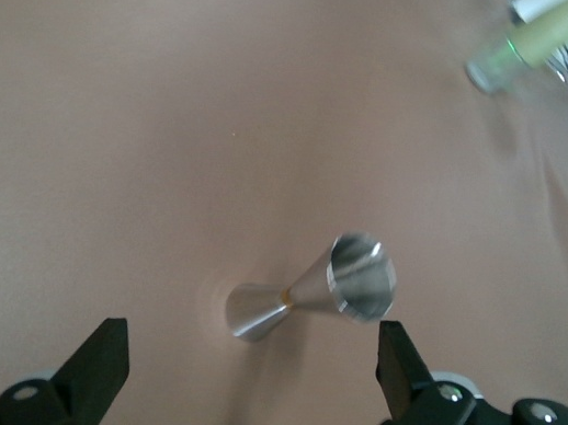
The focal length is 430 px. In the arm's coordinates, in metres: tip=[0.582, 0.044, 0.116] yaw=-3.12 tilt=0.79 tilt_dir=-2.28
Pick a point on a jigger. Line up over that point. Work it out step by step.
Jigger: at (309, 306)
Going straight down, the gripper lands at: (151, 349)
Gap right in the image ~ 0.073 m
Gap up in the image ~ 0.021 m
Image right, in the arm's axes = (cos(yaw), sin(yaw)) = (cos(-3.12), sin(-3.12)) = (-1.000, -0.022)
Image up, in the arm's axes = (-sin(yaw), cos(yaw)) = (0.022, -1.000)
Move = gap right * image right + gap up * image up = 0.073 * (-1.000, -0.022) + 0.021 * (0.022, -1.000) = (-0.073, -0.023) m
Goal = tip + move = (0.582, 0.044) + (-0.073, -0.023) = (0.509, 0.021) m
Distance to move = sqrt((-0.073)**2 + (-0.023)**2) = 0.077 m
Already lined up (within 0.02 m)? 0.077 >= 0.02, so no
